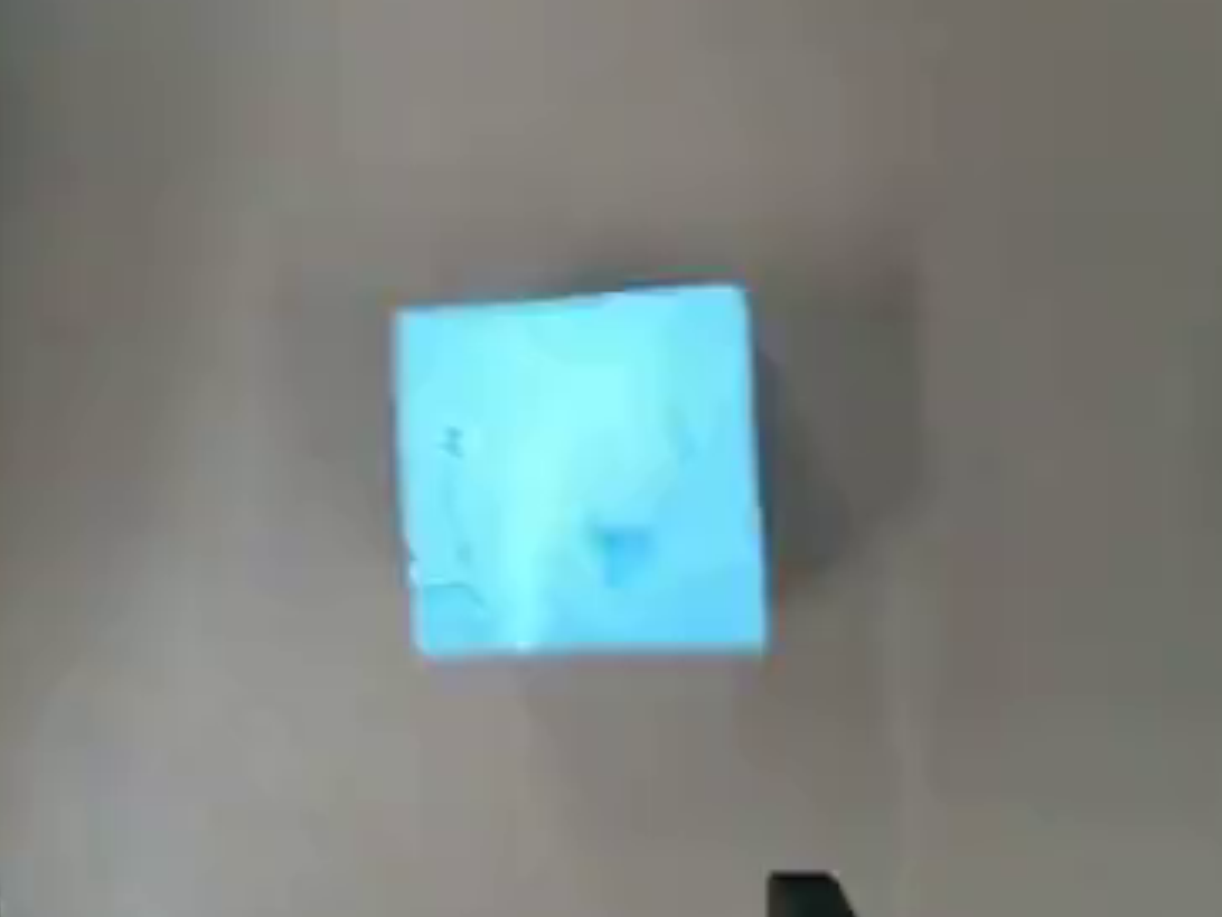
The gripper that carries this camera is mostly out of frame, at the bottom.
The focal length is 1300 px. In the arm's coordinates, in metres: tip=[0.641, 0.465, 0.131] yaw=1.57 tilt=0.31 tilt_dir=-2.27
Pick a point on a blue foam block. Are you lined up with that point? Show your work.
Blue foam block: pixel (582, 471)
Going straight down, the gripper lands at: (571, 737)
Gap right in the image ≈ 0.014 m
Gap up in the image ≈ 0.053 m
Image right, in the arm's axes = (cos(yaw), sin(yaw)) = (cos(1.57), sin(1.57)) = (0.001, 1.000)
Image up, in the arm's axes = (-sin(yaw), cos(yaw)) = (-1.000, 0.001)
Move = gap right × image right + gap up × image up = 0.014 × (0.001, 1.000) + 0.053 × (-1.000, 0.001) = (-0.053, 0.014) m
New position = tip + move = (0.641, 0.465) + (-0.053, 0.014) = (0.588, 0.479) m
Length of the move = √((-0.053)² + 0.014²) = 0.055 m
Lined up (within 0.02 m)? 0.055 ≥ 0.02, so no
